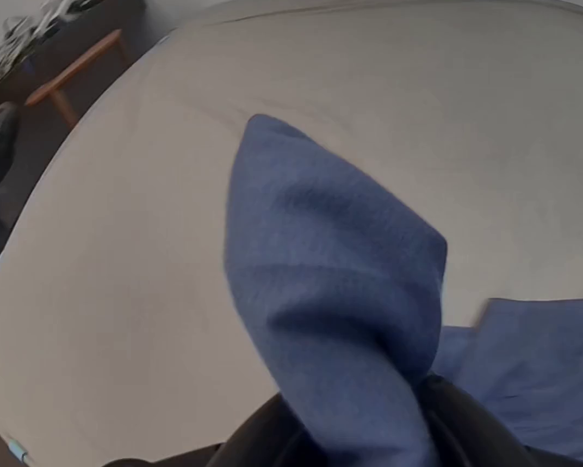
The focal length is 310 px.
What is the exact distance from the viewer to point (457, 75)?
1.403 ft

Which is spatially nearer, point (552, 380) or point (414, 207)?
point (552, 380)

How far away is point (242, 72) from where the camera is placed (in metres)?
0.58

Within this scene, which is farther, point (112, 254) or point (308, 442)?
point (112, 254)

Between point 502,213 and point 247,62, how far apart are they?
58.8 centimetres

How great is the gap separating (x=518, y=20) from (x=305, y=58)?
24.46 inches

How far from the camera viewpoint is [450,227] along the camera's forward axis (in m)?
0.28

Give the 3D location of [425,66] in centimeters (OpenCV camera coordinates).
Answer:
(22.3, -30.4, 46.2)

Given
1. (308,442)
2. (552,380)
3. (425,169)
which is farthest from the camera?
(425,169)

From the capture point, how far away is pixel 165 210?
40.7cm

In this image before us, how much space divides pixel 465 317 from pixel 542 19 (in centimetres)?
96.7

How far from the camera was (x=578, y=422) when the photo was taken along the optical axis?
0.430 feet

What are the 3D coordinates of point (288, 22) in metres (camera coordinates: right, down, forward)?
(-0.042, -0.572, 0.726)

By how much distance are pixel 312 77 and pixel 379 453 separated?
55.3 centimetres

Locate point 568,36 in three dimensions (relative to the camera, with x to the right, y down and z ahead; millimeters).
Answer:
(696, -550, 473)

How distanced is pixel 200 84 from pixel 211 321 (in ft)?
1.69

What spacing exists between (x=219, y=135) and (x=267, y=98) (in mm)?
108

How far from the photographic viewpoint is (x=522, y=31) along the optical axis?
50.6cm

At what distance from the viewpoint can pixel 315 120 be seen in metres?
0.43

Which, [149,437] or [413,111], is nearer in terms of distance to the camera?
[149,437]

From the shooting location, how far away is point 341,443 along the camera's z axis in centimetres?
6.8

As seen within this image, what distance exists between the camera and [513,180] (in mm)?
290

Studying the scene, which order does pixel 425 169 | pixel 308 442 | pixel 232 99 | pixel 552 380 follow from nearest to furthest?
1. pixel 308 442
2. pixel 552 380
3. pixel 425 169
4. pixel 232 99
